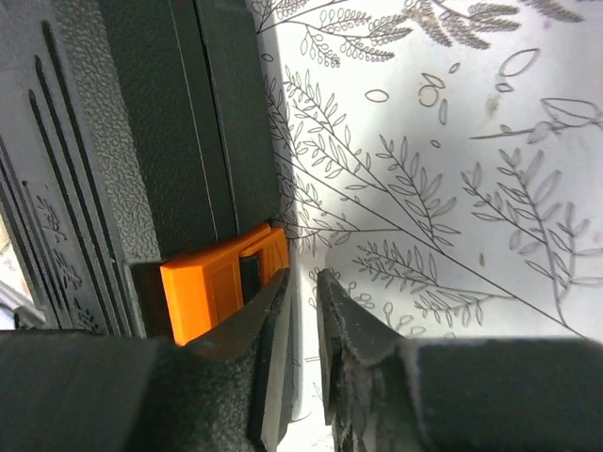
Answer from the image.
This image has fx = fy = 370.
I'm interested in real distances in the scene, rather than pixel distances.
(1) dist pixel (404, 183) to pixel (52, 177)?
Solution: 11.8 cm.
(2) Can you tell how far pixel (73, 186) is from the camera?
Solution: 11.8 cm.
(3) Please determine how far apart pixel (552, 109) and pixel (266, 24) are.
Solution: 9.7 cm.
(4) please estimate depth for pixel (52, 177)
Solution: 12.4 cm.
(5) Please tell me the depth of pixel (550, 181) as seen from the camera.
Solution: 9.5 cm.
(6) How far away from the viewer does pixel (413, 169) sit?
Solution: 11.6 cm.
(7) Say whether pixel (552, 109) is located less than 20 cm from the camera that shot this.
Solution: Yes.
